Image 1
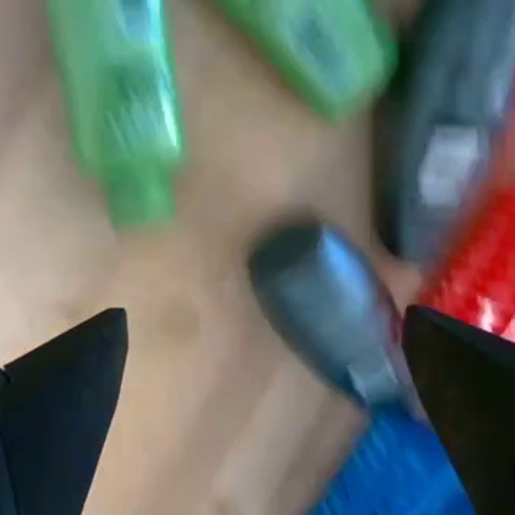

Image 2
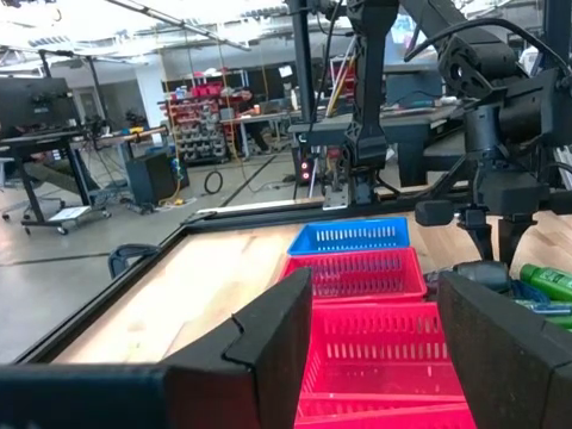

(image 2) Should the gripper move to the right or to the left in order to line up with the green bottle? right
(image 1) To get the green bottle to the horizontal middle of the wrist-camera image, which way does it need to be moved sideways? right
